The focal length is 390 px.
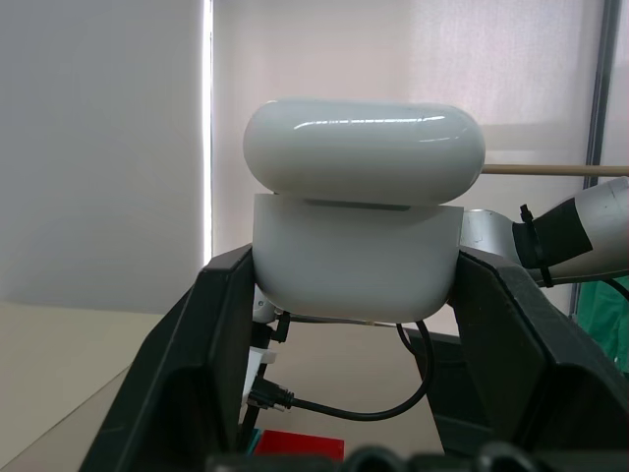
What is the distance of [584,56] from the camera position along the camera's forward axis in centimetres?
93.8

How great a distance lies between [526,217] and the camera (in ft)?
1.104

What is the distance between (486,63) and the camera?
975 millimetres

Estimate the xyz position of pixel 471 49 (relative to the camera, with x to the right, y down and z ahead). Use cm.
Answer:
(39.7, -48.2, 97.5)

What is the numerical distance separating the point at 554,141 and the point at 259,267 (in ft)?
3.651

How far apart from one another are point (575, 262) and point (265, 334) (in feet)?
0.842

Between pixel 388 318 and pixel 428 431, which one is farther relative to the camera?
pixel 428 431

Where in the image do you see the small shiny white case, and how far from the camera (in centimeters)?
(360, 256), 9.0 centimeters

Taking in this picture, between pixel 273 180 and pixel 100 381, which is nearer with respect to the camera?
pixel 273 180

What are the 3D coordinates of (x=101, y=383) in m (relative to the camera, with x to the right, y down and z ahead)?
(-0.264, 0.179, 0.472)

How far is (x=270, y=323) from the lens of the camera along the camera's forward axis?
35.0 cm

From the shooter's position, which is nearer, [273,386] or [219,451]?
[219,451]

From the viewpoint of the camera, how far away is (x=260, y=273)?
0.095 meters

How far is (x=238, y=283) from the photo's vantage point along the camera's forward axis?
0.277 feet

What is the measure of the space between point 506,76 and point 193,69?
0.806m

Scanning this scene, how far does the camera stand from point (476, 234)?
0.327 m

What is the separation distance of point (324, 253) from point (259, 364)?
0.258m

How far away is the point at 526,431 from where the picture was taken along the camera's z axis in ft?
0.226
